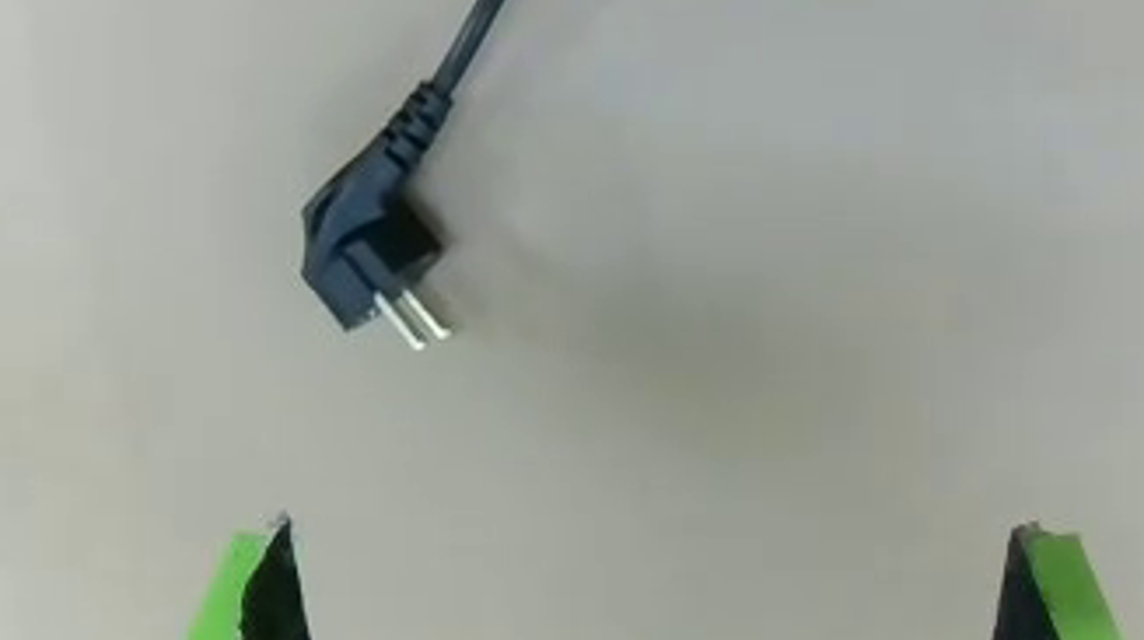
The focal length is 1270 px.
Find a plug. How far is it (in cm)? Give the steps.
Position in the image: (372, 246)
Edges: (302, 215), (421, 215)
Span in the image = 421 − 302 = 119 px
Real span ≈ 3.3 cm
Distance = focal length × real span ÷ span in the image = 1270 × 3.3 ÷ 119 = 35.2 cm
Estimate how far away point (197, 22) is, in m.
0.370
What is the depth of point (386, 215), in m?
0.340
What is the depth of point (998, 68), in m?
0.322
